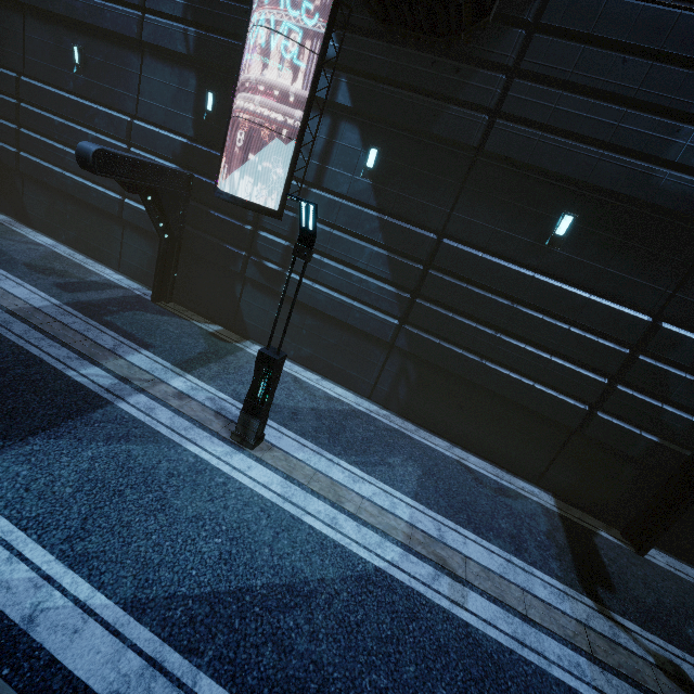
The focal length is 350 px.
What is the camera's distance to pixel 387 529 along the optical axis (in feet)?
24.5

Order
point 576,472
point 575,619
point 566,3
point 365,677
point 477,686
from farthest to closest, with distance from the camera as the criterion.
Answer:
point 576,472 → point 566,3 → point 575,619 → point 477,686 → point 365,677

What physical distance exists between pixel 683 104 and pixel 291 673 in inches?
523

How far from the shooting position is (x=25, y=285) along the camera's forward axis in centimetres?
1130

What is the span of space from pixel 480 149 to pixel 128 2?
1273cm

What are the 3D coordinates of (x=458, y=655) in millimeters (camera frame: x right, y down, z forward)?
(1818, 5046, 5676)

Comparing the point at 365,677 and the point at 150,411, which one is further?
the point at 150,411

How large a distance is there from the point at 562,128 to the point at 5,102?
20.9 m

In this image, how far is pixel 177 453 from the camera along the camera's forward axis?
24.1ft

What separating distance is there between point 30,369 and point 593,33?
15.2 m

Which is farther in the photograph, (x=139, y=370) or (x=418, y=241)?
(x=418, y=241)

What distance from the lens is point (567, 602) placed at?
24.3 feet

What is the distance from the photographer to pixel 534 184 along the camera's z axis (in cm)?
925

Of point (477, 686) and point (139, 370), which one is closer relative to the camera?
point (477, 686)

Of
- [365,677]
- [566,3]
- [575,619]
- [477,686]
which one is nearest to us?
[365,677]

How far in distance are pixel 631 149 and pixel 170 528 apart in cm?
1273

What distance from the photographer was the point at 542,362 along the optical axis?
32.9 feet

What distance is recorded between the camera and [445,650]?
568cm

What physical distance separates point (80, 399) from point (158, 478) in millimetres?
2926

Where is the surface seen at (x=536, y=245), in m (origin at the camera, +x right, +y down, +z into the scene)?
(5.22, -2.80, 9.57)

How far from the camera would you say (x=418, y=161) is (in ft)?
32.9

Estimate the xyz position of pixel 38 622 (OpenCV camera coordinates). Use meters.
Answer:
(-3.82, 3.42, 4.30)

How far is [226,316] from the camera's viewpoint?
13.6 metres
